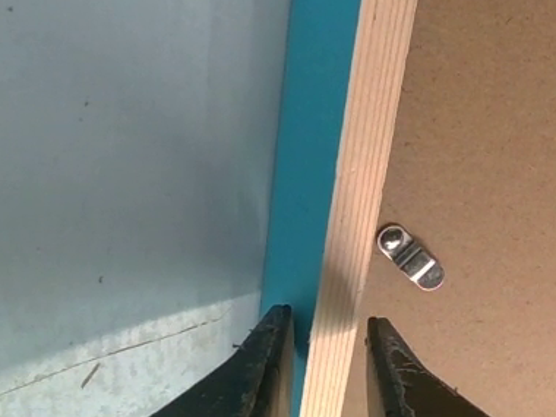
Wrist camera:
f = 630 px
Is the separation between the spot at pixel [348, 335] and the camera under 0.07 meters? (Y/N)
N.

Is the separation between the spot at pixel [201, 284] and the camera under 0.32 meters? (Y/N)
Y.

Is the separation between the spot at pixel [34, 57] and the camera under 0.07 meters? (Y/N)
N.

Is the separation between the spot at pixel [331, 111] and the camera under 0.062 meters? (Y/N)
N.

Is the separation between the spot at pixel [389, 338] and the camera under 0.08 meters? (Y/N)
N.

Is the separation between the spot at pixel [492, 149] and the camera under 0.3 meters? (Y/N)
Y.

